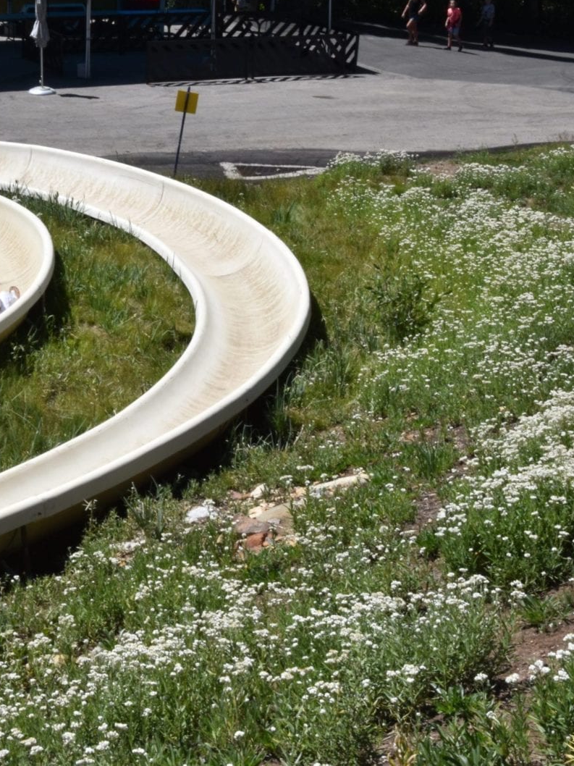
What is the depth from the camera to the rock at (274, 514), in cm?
825.0
